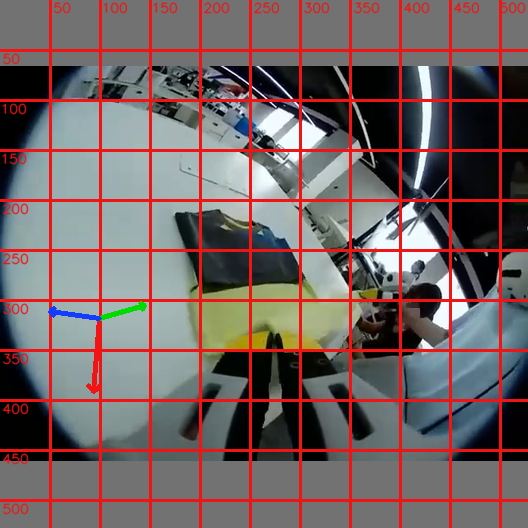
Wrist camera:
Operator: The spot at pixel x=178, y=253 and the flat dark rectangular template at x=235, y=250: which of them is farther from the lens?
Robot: the flat dark rectangular template at x=235, y=250
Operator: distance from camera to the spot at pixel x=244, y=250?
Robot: approx. 13.8 inches
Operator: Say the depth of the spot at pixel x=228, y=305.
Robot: approx. 10.2 inches
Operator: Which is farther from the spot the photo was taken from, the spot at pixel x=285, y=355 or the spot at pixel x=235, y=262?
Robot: the spot at pixel x=235, y=262
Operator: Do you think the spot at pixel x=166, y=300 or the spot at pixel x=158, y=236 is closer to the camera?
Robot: the spot at pixel x=166, y=300
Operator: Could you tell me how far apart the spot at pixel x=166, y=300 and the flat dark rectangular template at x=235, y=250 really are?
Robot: approx. 6.7 inches
